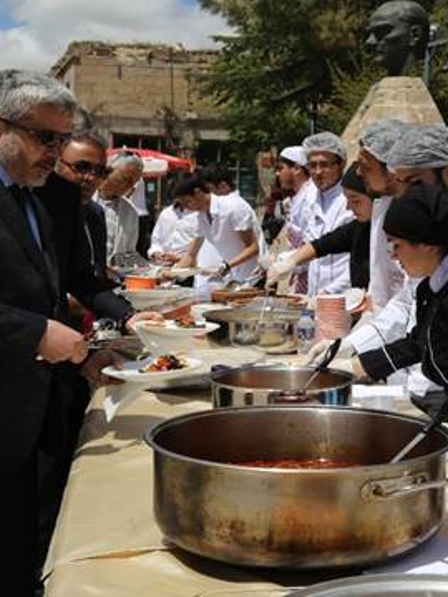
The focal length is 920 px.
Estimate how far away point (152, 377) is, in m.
2.750
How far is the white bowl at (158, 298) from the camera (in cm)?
457.8
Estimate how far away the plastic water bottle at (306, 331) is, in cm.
371.7
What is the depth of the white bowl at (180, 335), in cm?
324.4
